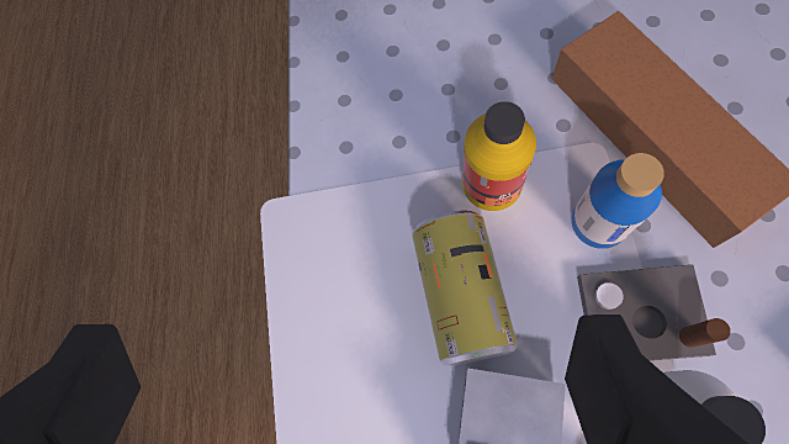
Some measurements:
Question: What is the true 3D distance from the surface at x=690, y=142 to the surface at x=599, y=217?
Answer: Roughly 4.5 inches

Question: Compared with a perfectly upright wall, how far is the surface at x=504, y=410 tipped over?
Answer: Roughly 90°

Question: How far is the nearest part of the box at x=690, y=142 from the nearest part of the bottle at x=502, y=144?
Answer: Roughly 3.6 inches

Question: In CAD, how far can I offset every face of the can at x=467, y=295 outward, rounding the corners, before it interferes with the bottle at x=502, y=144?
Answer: Roughly 0.8 inches

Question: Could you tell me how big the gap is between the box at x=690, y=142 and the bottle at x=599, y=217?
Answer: Roughly 1.5 inches

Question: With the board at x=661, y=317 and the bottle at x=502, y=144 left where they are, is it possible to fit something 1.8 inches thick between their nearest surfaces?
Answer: Yes

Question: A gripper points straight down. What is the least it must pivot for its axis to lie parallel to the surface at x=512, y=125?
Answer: Roughly 89°

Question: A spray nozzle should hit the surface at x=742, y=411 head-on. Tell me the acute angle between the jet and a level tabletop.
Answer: Roughly 90°

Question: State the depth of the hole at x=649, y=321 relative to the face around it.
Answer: Roughly 0.4 inches

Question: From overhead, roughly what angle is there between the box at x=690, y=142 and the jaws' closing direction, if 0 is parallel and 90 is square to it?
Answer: Roughly 57°

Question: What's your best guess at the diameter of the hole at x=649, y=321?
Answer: Roughly 1.1 inches

